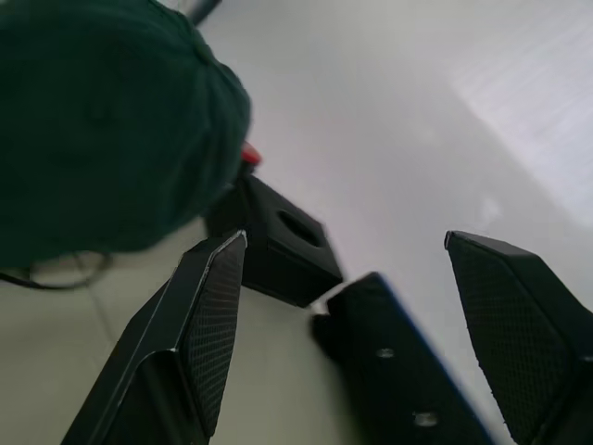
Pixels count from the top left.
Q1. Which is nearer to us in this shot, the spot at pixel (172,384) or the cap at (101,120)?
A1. The spot at pixel (172,384), by the look of it.

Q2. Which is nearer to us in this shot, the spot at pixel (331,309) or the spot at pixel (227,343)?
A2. The spot at pixel (227,343), by the look of it.

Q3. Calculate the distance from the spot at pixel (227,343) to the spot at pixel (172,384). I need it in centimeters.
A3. About 2.5 centimeters.

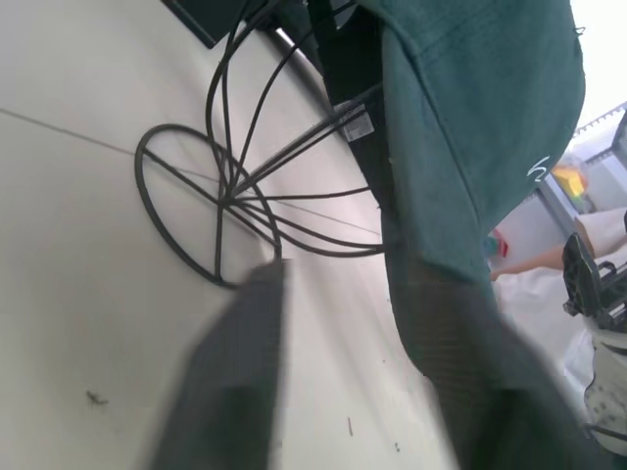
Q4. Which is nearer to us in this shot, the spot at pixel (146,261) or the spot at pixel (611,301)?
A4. The spot at pixel (146,261), by the look of it.

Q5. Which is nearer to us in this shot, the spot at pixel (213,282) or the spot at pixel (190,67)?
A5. The spot at pixel (213,282), by the look of it.

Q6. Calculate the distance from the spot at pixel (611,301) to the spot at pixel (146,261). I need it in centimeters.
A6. About 35.1 centimeters.

